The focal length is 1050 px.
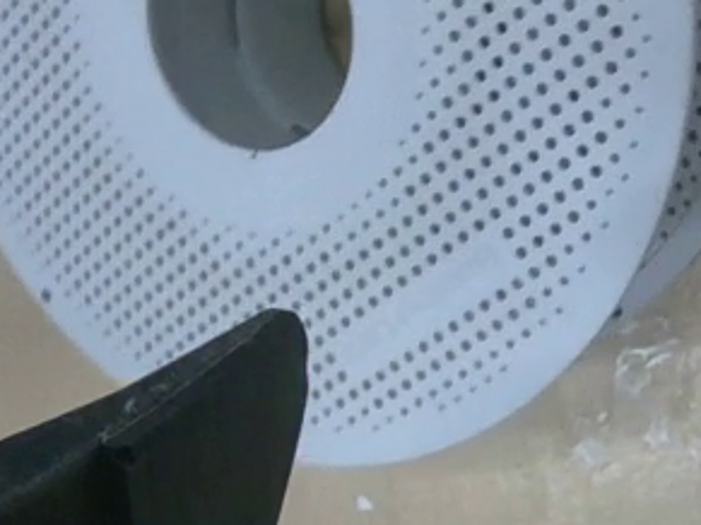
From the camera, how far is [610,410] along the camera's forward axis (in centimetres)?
27.5

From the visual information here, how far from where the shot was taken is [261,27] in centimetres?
27.7

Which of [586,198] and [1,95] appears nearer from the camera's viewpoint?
[586,198]

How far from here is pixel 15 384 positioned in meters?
0.416

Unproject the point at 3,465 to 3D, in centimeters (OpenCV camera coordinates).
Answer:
(-2.9, 1.8, 10.2)

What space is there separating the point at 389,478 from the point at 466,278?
13.0 cm

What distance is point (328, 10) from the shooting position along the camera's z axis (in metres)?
0.296

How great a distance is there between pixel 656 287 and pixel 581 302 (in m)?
0.067

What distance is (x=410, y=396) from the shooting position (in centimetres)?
22.8

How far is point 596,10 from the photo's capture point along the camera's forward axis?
0.598ft

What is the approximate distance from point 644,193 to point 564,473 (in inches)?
4.96

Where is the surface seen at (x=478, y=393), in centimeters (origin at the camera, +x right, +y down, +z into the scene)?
(2.7, 2.7, 21.8)

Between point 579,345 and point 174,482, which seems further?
point 579,345

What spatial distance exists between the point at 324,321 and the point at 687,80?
0.323ft

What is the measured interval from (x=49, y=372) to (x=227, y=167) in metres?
0.187

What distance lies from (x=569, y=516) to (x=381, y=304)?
0.345 feet

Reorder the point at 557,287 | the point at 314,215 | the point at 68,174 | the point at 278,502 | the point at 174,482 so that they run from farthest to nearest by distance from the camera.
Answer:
the point at 68,174 → the point at 314,215 → the point at 557,287 → the point at 278,502 → the point at 174,482

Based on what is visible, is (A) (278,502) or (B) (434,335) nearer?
(A) (278,502)

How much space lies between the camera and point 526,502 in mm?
298

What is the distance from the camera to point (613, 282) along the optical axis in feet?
0.635

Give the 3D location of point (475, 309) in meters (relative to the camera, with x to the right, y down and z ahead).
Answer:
(0.025, 0.010, 0.213)

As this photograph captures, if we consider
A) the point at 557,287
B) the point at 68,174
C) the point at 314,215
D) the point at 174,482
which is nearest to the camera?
the point at 174,482

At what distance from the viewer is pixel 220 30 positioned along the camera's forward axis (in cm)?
26.6
